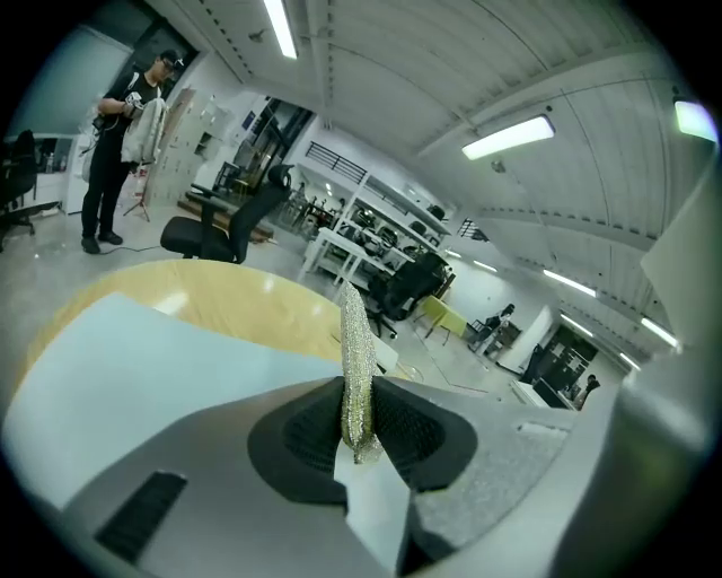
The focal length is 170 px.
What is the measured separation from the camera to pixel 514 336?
4.120 m

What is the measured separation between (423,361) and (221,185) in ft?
18.657

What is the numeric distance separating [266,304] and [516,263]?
5.798 metres

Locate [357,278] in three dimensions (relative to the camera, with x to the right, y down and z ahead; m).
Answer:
(-0.063, -0.257, 3.219)

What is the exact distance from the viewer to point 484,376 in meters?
2.859

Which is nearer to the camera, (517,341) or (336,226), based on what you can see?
(336,226)

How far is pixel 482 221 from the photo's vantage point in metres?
3.329

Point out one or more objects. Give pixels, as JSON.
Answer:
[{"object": "cloth", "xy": [355, 361]}]

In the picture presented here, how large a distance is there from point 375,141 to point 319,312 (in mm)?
3779

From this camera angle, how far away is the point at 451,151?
212.9cm

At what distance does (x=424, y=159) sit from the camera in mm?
2810

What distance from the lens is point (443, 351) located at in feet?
9.520

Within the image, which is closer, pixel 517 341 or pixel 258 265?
pixel 258 265

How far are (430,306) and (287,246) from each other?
3046 millimetres

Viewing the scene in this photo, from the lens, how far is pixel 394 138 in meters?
2.588

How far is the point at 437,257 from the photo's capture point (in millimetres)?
1608

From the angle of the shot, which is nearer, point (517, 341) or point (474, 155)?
point (474, 155)

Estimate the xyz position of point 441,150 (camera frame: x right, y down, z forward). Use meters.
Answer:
(1.379, -2.399, 2.253)
